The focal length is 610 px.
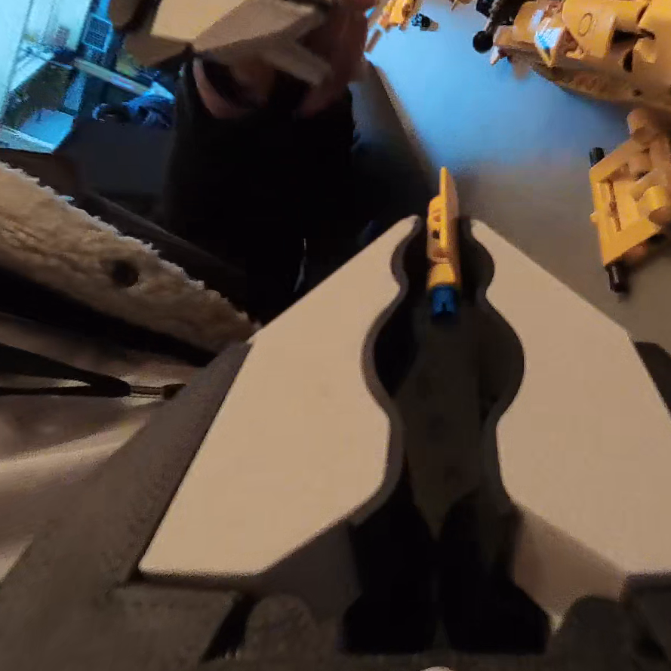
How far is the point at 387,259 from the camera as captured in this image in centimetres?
11.5

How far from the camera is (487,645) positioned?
16.7 centimetres

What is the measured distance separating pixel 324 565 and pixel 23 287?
32.0 cm

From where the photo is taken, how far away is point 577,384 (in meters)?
0.08

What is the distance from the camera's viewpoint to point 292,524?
7.2cm

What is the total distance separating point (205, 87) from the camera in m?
0.34

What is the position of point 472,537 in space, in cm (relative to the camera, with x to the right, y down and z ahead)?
(4.3, 5.9, 18.2)

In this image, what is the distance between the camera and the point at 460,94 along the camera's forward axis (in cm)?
32.5

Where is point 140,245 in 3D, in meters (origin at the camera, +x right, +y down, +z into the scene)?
(-0.100, -0.052, 0.354)

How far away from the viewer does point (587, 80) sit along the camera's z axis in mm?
205

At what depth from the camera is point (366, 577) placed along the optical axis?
77mm

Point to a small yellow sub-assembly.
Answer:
(638,200)
